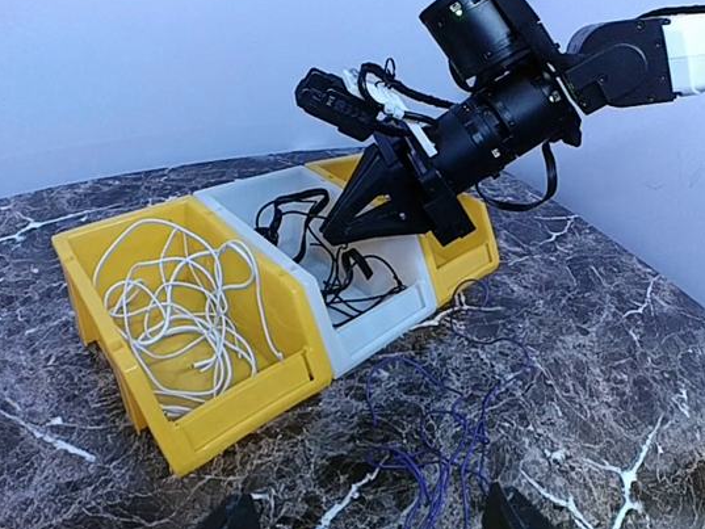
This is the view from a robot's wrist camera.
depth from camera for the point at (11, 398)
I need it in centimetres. 23.9 cm
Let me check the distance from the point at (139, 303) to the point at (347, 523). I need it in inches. 8.1 in
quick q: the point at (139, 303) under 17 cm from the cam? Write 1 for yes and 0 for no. 0
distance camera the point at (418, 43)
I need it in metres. 0.718 m
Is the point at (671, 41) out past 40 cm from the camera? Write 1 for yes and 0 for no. 0
